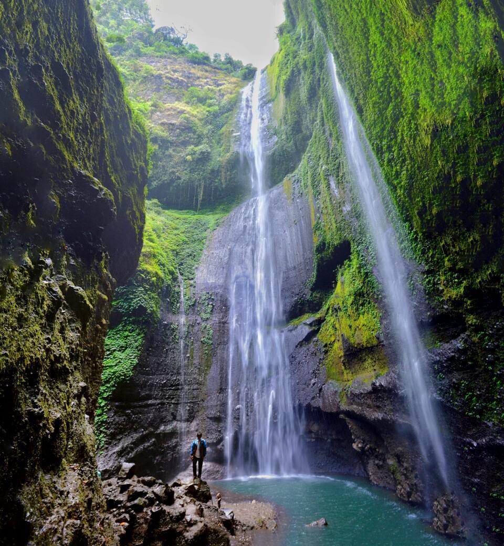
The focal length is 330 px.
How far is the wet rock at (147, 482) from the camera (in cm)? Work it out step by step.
Edge pixels: (139, 481), (156, 481)
Physical size ≈ 32.4 cm
Apparent size = 156 - 139 = 17 px
Distance from the camera = focal length × physical size / apparent size = 330 × 32.4 / 17 = 628.9 cm
